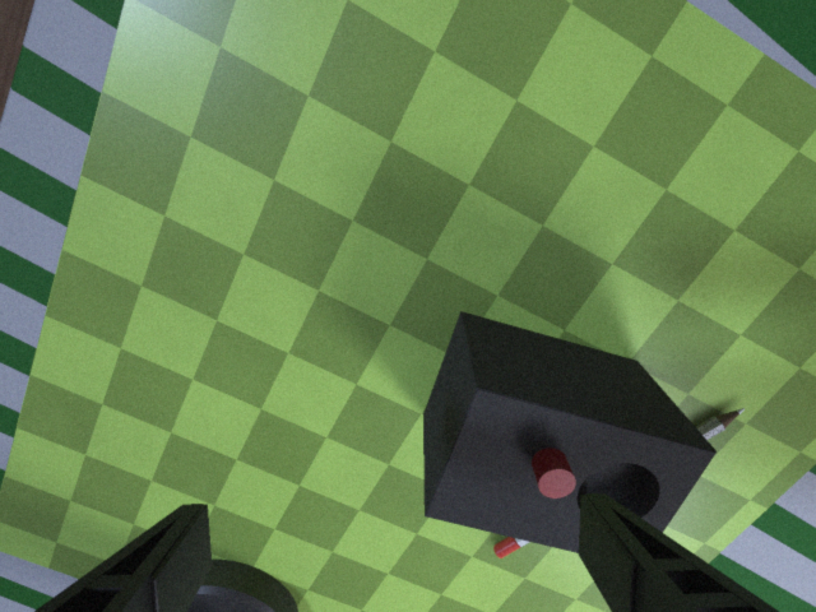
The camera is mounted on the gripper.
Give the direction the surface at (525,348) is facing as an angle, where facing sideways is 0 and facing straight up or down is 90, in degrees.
0

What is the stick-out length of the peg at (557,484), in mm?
11

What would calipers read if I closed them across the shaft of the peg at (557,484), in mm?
12

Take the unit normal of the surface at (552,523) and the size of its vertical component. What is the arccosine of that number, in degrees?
0

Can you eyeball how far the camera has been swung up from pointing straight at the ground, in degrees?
22

